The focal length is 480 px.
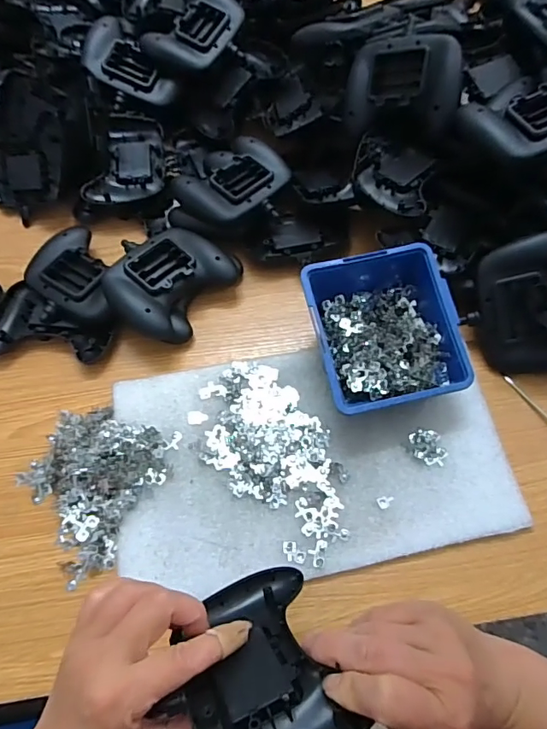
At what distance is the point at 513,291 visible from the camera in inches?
17.00

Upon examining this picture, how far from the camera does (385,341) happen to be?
0.430 meters

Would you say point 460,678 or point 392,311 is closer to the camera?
point 460,678

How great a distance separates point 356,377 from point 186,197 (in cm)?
26.4

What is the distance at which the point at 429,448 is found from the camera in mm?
406

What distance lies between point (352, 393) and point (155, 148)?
0.375 metres

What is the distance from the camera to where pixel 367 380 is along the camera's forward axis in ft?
1.392

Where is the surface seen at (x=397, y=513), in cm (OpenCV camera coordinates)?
(10.5, 12.6, 38.3)

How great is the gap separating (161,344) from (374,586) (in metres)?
0.298

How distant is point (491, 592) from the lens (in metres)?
0.353

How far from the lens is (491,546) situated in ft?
1.213

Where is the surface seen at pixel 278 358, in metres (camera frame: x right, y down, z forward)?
(0.006, -0.003, 0.468)

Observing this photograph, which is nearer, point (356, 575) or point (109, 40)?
point (356, 575)

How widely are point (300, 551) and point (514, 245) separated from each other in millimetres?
330

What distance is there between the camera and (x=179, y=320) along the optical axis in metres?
0.486

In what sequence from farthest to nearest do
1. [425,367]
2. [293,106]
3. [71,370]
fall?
1. [293,106]
2. [71,370]
3. [425,367]

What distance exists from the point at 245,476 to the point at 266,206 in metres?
0.285

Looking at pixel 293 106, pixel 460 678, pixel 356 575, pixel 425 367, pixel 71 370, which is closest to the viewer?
pixel 460 678

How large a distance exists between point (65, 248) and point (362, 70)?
1.144ft

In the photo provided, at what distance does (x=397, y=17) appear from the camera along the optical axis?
0.547 meters

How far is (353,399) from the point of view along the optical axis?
428 millimetres

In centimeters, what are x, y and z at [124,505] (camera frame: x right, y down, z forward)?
(-12.3, 12.1, 39.7)

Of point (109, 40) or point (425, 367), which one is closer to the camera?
point (425, 367)
